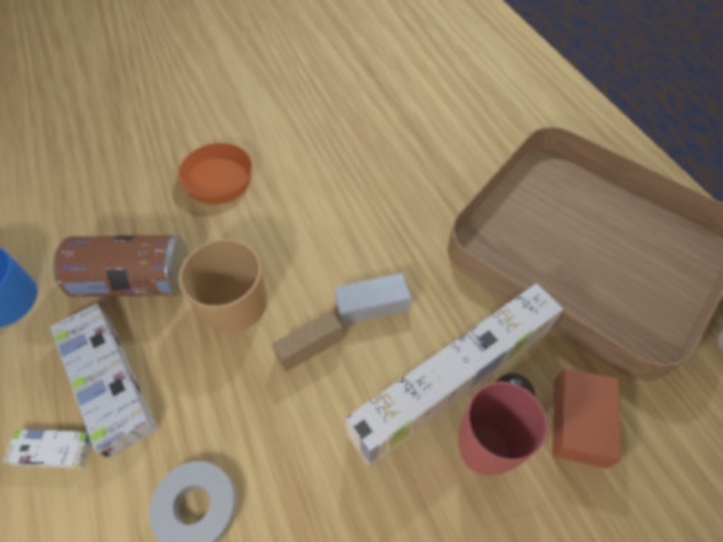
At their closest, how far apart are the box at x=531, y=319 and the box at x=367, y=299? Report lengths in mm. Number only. 72
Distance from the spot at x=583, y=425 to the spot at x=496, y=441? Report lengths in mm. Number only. 79
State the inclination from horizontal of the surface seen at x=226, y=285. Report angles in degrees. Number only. 1
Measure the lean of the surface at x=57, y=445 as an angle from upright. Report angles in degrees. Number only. 90
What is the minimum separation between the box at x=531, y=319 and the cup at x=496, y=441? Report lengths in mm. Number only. 19
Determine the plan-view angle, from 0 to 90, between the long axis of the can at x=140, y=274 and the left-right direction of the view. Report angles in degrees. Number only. 1
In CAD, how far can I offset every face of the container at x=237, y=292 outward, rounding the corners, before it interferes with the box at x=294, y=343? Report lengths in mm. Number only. 44
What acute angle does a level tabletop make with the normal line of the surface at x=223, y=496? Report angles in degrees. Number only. 90
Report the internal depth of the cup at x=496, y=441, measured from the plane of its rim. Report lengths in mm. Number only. 93
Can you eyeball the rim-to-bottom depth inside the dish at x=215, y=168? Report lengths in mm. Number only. 19
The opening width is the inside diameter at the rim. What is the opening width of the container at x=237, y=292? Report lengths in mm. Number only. 76
